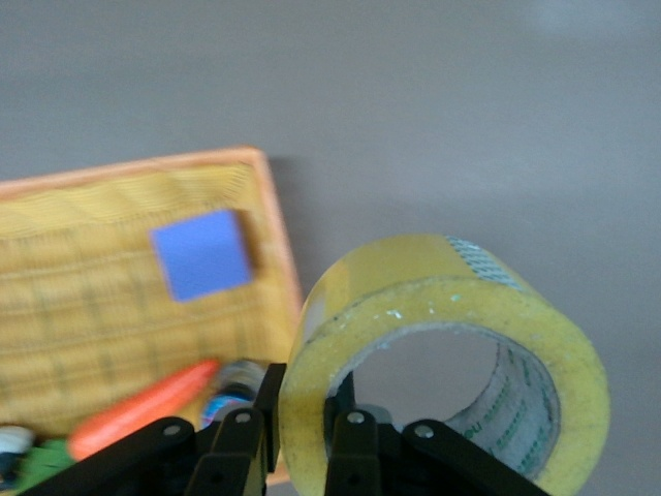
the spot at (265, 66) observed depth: 368mm
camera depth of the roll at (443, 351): 419mm
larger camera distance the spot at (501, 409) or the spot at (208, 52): The spot at (208, 52)
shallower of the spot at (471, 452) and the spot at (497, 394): The spot at (471, 452)
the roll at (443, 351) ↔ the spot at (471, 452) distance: 332mm
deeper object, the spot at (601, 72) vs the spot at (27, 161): The spot at (601, 72)
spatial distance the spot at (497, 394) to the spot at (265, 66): 334mm
